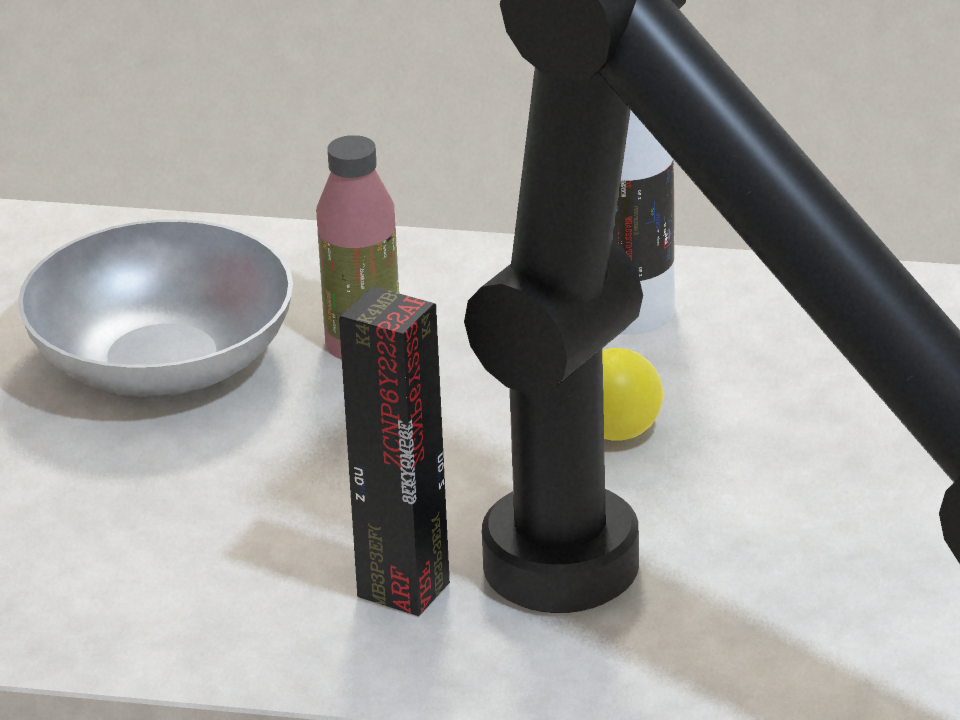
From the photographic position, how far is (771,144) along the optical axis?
6.316 feet

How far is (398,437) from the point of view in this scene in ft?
6.904

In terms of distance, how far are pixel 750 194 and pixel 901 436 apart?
42.4cm

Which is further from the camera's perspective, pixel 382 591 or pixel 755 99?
pixel 382 591

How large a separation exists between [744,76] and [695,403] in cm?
160.2

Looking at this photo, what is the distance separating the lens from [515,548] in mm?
2164

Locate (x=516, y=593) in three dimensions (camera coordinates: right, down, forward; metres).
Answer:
(0.021, 0.135, 2.167)

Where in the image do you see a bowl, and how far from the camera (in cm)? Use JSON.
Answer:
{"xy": [156, 305], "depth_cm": 244.4}

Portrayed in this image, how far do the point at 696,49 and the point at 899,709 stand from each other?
0.402 metres

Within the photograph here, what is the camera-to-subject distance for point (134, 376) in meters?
2.311

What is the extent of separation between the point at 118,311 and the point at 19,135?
145.1cm

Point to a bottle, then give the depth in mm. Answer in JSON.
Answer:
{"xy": [353, 232], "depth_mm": 2340}

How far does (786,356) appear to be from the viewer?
238.3 cm

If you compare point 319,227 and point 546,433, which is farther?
point 319,227

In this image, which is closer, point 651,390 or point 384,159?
point 651,390

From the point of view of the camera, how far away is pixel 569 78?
1959 mm

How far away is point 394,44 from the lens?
3988mm

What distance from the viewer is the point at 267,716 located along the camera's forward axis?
2.104m

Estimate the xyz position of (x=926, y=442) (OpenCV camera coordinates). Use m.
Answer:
(0.226, 0.042, 1.906)
